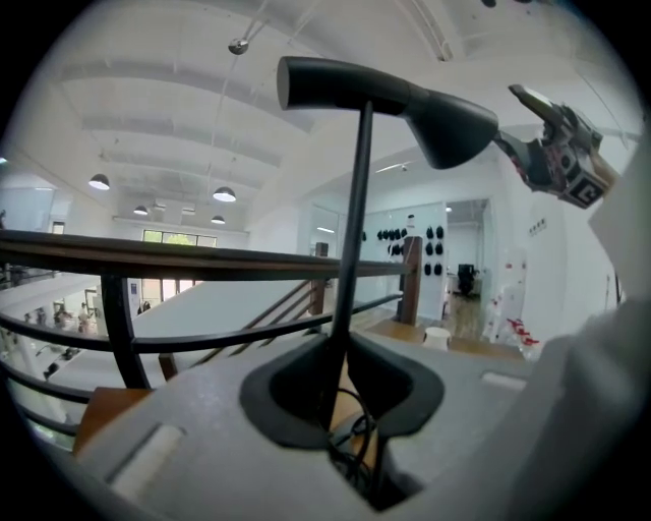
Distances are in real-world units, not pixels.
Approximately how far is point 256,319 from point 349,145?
2698 mm

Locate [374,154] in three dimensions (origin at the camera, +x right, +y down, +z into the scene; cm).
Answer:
(52.0, -125.5, 161.2)

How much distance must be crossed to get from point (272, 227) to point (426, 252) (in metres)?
4.138

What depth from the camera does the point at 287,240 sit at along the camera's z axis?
360.5cm

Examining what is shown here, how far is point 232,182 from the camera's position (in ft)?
13.921

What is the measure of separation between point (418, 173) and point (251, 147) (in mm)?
4185

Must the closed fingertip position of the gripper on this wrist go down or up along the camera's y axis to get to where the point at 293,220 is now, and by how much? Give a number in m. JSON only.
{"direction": "up", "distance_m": 0.940}

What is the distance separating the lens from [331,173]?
7.192 ft

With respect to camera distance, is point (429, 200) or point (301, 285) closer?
point (301, 285)

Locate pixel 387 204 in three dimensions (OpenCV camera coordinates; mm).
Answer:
(1431, -1403, 3729)

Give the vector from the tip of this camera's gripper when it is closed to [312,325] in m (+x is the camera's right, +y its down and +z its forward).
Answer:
(-0.077, 0.193, 0.427)

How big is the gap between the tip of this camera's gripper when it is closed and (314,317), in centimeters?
49.3

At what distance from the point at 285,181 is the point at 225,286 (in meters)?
2.924

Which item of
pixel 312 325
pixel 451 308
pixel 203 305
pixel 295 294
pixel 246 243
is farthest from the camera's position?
pixel 246 243

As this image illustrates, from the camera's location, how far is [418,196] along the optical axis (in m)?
3.152

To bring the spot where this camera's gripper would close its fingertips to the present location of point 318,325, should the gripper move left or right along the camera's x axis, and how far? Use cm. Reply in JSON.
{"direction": "left", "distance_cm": 5.6}

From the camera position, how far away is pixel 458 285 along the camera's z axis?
4.870m

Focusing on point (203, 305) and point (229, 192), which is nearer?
point (203, 305)

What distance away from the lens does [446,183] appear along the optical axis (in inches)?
105.60

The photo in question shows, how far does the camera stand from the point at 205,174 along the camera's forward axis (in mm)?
3769

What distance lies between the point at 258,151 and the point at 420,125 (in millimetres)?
4658

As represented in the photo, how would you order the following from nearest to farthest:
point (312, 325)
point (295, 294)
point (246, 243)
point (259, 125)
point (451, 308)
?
1. point (312, 325)
2. point (295, 294)
3. point (259, 125)
4. point (451, 308)
5. point (246, 243)

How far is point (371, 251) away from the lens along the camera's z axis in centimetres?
408.1

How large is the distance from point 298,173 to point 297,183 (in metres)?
0.267

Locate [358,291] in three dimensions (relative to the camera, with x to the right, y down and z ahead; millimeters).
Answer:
(746, 923, 4164)

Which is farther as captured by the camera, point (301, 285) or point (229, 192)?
point (229, 192)

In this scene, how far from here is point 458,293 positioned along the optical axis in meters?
4.846
